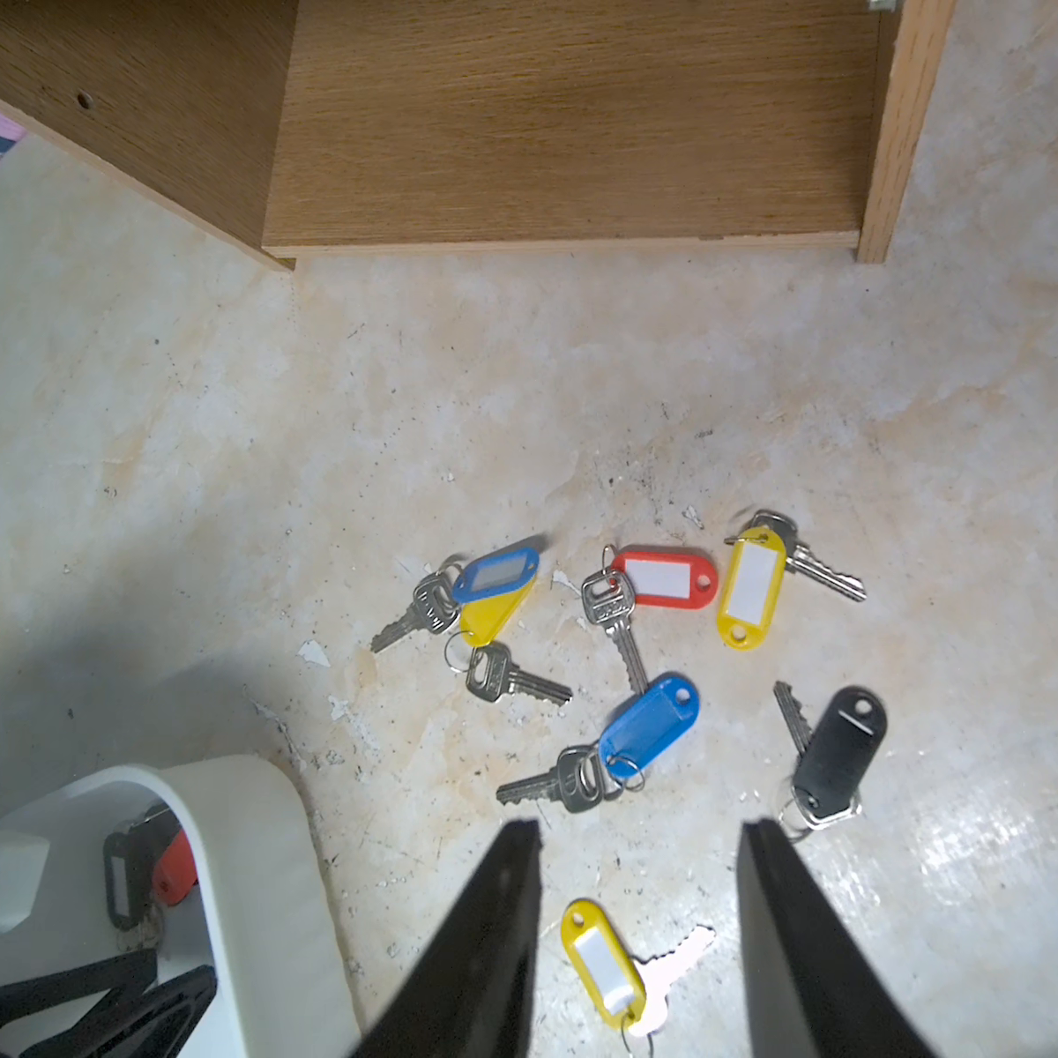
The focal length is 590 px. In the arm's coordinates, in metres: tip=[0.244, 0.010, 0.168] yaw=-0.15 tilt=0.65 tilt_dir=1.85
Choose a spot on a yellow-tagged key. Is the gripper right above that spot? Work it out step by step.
Yellow-tagged key: pixel (756, 560)
Where the gripper would land: (731, 696)
Gap right in the image ≈ 0.011 m
Gap up in the image ≈ 0.053 m
Image right, in the arm's axes = (cos(yaw), sin(yaw)) = (cos(-0.15), sin(-0.15)) = (0.989, -0.149)
Image up, in the arm's axes = (-sin(yaw), cos(yaw)) = (0.149, 0.989)
Move = gap right · image right + gap up · image up = 0.011 · (0.989, -0.149) + 0.053 · (0.149, 0.989) = (0.019, 0.051) m
Goal = tip + move = (0.244, 0.010) + (0.019, 0.051) = (0.263, 0.061) m
Distance to move = √(0.019² + 0.051²) = 0.054 m
Lined up (within 0.02 m)? 0.054 ≥ 0.02, so no
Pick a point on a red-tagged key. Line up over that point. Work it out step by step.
Red-tagged key: pixel (674, 578)
Where the gripper would land: (731, 696)
Gap right in the image ≈ -0.023 m
Gap up in the image ≈ 0.046 m
Image right, in the arm's axes = (cos(yaw), sin(yaw)) = (cos(-0.15), sin(-0.15)) = (0.989, -0.149)
Image up, in the arm's axes = (-sin(yaw), cos(yaw)) = (0.149, 0.989)
Move = gap right · image right + gap up · image up = -0.023 · (0.989, -0.149) + 0.046 · (0.149, 0.989) = (-0.016, 0.049) m
Goal = tip + move = (0.244, 0.010) + (-0.016, 0.049) = (0.228, 0.059) m
Distance to move = √((-0.016)² + 0.049²) = 0.052 m
Lined up to begin with (within 0.02 m)? 0.052 ≥ 0.02, so no
